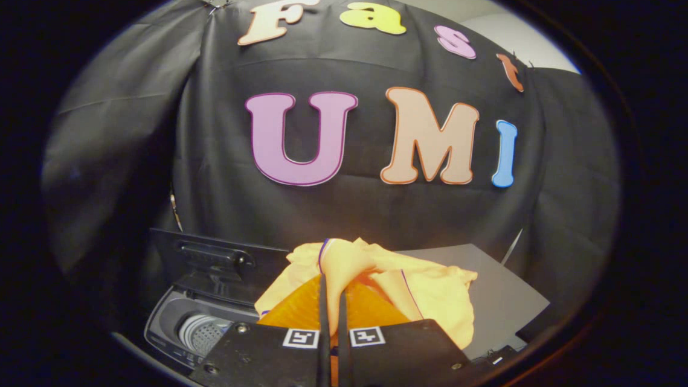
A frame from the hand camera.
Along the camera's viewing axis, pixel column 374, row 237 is 0.574 m out.
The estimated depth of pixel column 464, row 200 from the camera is 0.555 m.
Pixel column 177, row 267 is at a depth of 0.301 m.
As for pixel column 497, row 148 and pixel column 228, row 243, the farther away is pixel column 497, row 148.
